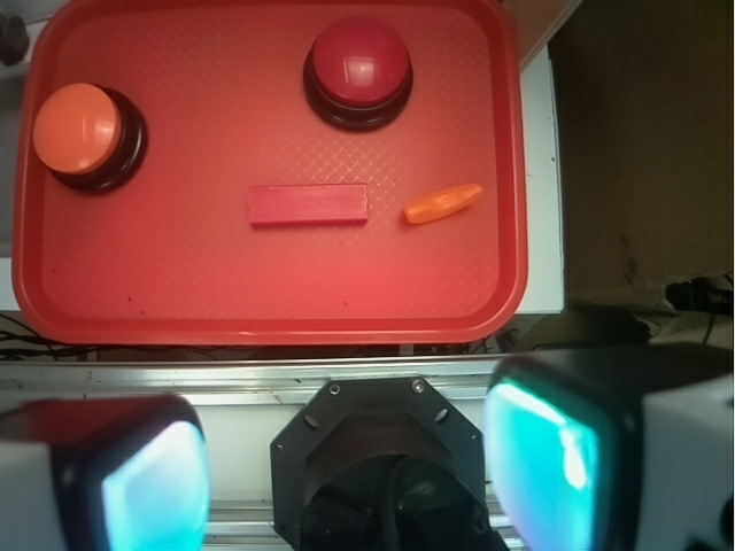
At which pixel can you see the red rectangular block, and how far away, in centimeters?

(308, 203), 28.7 centimetres

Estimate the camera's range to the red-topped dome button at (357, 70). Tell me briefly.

I'd say 27.0 centimetres.

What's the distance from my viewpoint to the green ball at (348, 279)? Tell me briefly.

I can't answer that: there isn't a green ball in the photo.

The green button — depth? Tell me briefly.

No green button in view, so I can't say.

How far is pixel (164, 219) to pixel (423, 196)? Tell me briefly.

~20.3 centimetres

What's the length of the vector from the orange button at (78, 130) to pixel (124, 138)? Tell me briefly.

That's roughly 3.2 centimetres.

